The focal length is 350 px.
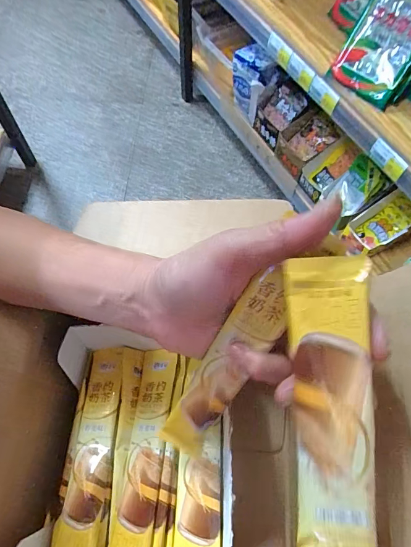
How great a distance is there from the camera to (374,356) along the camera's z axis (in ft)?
0.482

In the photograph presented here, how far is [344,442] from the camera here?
0.441 feet

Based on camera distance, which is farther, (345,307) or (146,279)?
(146,279)

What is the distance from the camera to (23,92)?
4.182ft

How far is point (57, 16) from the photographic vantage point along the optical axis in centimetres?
144.7

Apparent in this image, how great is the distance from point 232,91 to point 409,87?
49.1 centimetres

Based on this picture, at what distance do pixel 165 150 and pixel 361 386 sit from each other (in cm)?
113.9

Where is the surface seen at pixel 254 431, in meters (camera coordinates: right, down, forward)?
(0.047, 0.153, 0.321)

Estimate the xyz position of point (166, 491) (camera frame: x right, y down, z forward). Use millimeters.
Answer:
(-30, 168, 251)

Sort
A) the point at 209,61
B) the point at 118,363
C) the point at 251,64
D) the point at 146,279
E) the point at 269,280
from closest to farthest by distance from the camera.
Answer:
the point at 269,280
the point at 146,279
the point at 118,363
the point at 251,64
the point at 209,61

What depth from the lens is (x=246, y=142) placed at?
1.142m

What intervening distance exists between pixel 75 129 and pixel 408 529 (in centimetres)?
129.0

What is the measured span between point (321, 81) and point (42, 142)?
0.825 metres

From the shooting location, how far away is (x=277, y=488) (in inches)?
11.75

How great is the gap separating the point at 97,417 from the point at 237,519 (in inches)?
6.13

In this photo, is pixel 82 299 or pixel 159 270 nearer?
pixel 159 270

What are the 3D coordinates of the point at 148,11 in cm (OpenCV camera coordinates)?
(-18.5, -83.8, 128.7)

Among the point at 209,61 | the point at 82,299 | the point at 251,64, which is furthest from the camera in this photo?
the point at 209,61

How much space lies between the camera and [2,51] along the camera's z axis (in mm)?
1361

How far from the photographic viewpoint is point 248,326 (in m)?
0.199

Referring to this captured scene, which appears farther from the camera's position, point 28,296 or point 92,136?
point 92,136

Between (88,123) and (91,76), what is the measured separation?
0.212 m

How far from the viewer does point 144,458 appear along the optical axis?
26.0 cm
